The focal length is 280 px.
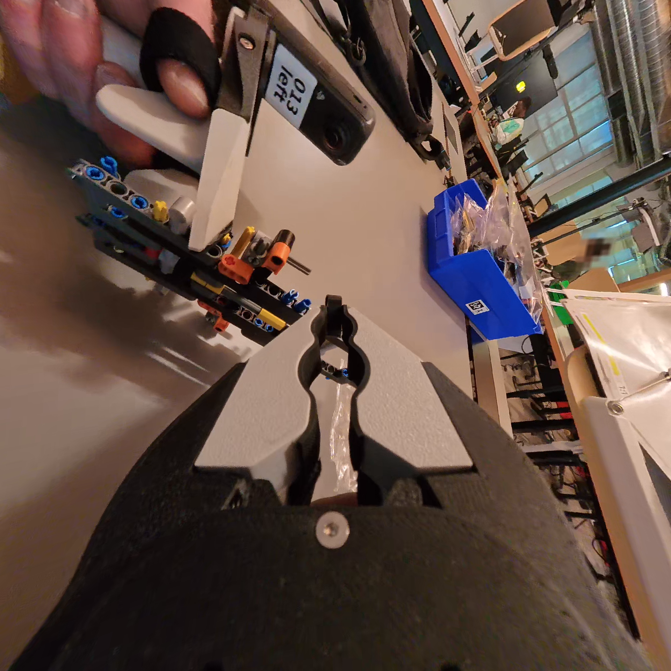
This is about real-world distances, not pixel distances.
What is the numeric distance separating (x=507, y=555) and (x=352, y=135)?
9.67 inches

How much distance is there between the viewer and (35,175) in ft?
0.509

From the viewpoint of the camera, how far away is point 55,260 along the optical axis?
0.150 m

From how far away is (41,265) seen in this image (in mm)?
146

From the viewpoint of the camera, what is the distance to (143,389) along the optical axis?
0.160 metres

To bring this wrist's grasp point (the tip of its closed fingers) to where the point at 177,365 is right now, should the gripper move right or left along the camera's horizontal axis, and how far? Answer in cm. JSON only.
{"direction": "left", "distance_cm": 10.0}

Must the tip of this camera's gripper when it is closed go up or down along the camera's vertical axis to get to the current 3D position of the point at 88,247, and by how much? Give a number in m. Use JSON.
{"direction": "up", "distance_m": 0.036}

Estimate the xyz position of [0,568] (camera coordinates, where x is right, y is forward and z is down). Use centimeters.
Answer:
(-13.1, 11.0, 9.1)

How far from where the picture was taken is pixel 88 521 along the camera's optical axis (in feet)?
0.427

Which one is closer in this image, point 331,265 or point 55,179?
point 55,179

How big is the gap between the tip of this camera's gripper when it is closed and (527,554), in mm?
121

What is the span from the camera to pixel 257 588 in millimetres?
43

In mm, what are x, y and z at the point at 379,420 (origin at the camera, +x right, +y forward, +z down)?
(12, 75, 22)

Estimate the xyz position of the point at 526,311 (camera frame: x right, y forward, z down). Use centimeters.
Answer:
(36.5, 53.8, -4.5)

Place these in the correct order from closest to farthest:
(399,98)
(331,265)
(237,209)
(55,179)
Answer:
(55,179)
(237,209)
(331,265)
(399,98)

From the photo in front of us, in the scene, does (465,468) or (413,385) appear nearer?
(465,468)

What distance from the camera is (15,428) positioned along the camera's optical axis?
123 mm

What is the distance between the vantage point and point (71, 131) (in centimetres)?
17.4

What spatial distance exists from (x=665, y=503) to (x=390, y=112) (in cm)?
78.4

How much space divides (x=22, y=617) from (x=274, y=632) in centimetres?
15.1

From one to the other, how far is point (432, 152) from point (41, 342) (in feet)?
2.929

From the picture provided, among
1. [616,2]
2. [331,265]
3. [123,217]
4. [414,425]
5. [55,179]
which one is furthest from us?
[616,2]

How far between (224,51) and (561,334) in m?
2.345

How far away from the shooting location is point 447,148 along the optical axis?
1058 mm

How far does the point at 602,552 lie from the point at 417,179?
5.245 m

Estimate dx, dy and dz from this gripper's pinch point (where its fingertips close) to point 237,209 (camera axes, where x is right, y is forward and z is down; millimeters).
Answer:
(-87, 96, -96)
